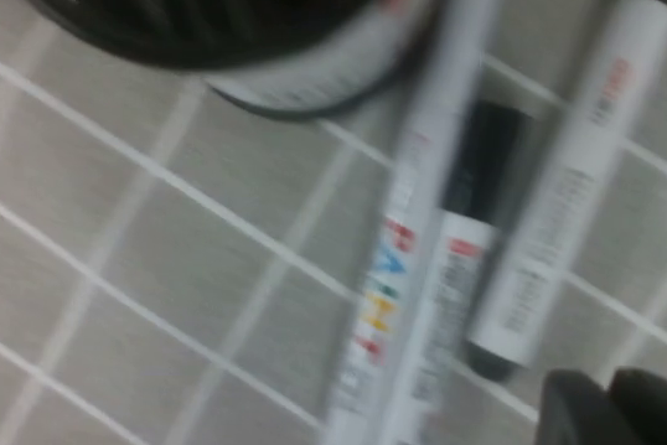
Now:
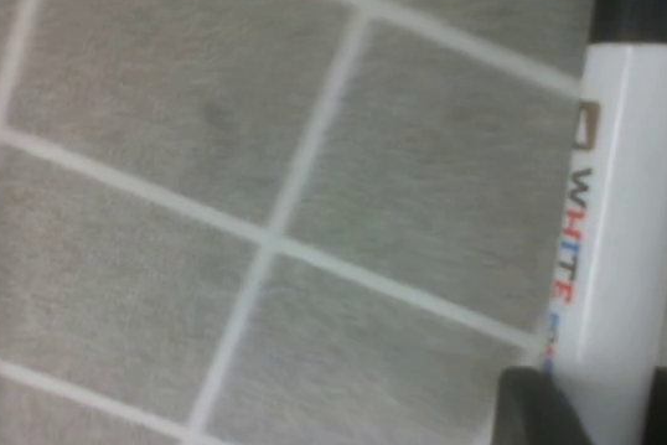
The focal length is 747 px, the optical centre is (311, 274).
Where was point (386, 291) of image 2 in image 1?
out of view
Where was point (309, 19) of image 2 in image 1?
out of view
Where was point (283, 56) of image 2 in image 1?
out of view
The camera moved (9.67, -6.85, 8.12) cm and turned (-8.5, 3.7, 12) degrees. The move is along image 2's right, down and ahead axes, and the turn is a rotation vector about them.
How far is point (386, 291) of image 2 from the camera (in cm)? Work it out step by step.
In image 1: out of view, so can't triangulate
Depth ≈ 13.4 cm
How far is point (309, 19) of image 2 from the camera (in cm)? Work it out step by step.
In image 1: out of view, so can't triangulate
Depth ≈ 12.2 cm
